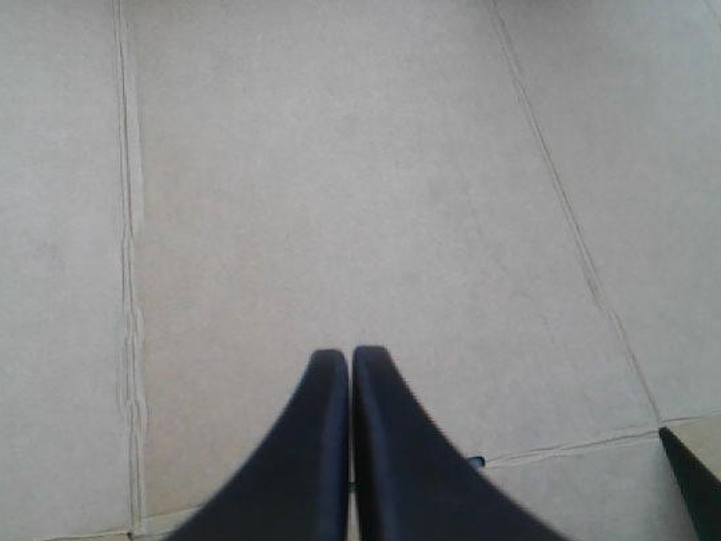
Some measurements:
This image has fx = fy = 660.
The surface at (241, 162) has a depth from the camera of 0.276 meters.
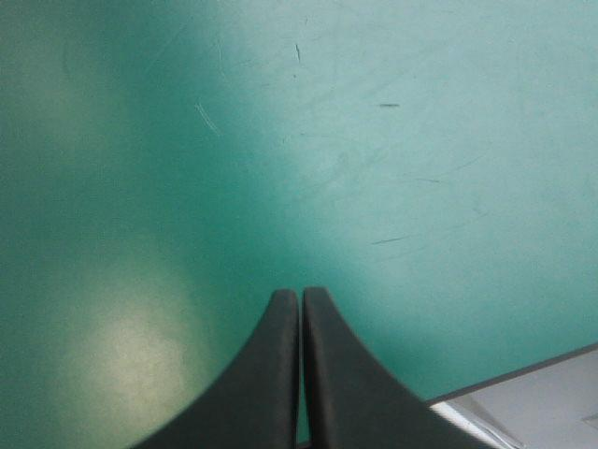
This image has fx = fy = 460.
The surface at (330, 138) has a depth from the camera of 0.212 meters.
